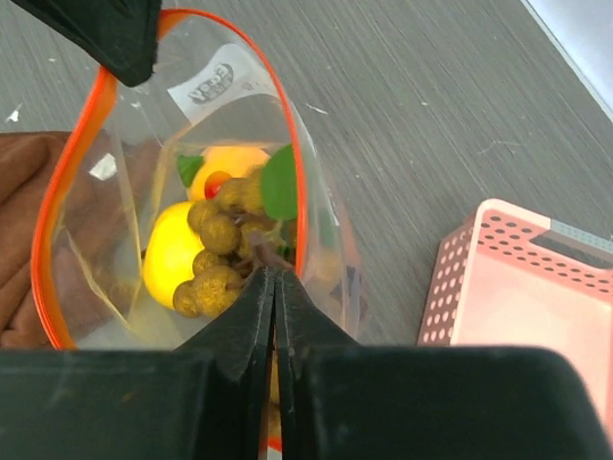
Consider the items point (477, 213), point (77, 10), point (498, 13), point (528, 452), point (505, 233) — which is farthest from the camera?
point (498, 13)

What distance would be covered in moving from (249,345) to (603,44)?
636 millimetres

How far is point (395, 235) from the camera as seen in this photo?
443mm

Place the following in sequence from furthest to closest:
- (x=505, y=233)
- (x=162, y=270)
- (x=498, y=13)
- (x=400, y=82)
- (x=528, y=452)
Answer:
(x=498, y=13)
(x=400, y=82)
(x=505, y=233)
(x=162, y=270)
(x=528, y=452)

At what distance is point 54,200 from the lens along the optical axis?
0.602 ft

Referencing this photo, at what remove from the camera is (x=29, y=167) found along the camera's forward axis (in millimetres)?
345

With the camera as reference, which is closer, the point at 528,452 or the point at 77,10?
the point at 528,452

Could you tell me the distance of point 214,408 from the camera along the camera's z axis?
0.142ft

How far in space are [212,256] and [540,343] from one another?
0.349m

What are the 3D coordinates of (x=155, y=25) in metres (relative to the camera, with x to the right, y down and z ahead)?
(-0.059, -0.080, 0.170)

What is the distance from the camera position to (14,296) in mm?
320

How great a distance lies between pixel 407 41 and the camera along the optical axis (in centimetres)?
52.0

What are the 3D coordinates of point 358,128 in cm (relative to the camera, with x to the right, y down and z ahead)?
(5.4, -10.7, 47.1)

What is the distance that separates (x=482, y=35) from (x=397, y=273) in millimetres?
325

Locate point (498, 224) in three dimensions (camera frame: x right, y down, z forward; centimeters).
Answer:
(16.6, -0.5, 39.6)

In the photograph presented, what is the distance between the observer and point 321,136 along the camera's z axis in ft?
1.505

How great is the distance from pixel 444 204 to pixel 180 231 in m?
0.295

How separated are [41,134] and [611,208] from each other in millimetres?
584

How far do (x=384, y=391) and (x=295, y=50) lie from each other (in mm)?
496

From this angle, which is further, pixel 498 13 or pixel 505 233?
pixel 498 13

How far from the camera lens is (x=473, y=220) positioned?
37.7cm

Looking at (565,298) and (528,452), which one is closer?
(528,452)

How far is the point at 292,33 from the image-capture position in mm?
489
